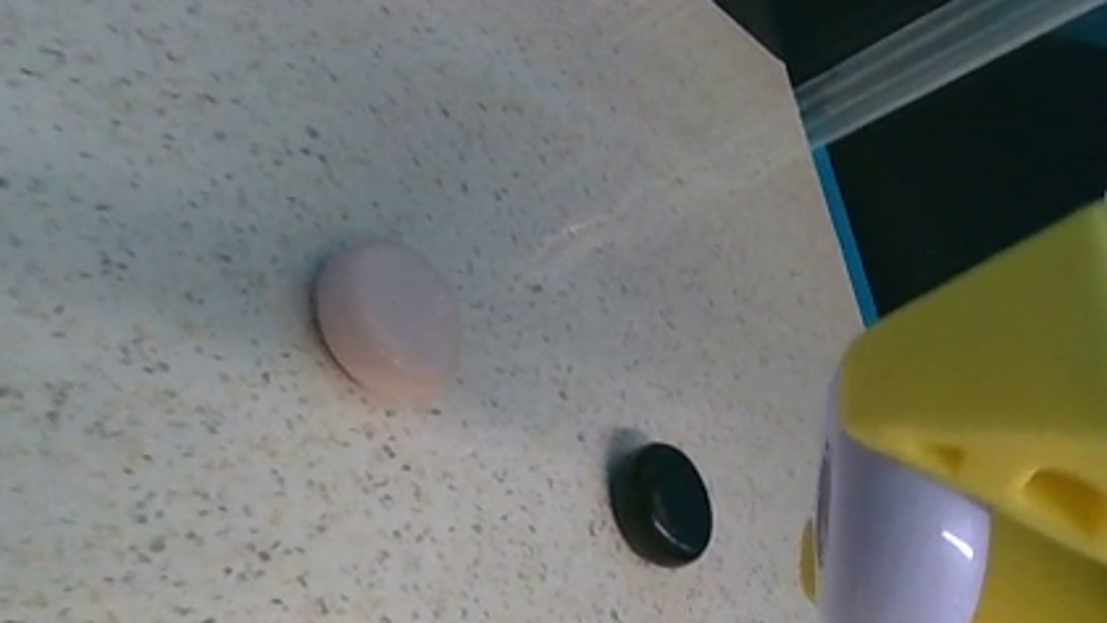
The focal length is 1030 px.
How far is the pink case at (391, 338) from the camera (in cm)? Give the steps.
Actual size ≈ 4.9 cm
Edge pixels: (367, 241), (408, 404)
Apparent size = sqrt((408 - 367)^2 + (404 - 241)^2) = 168 px
Distance = focal length * actual size / apparent size = 1030 * 4.9 / 168 = 30.0 cm
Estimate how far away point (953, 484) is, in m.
0.13
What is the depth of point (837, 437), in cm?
13.7
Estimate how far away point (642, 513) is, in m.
0.38
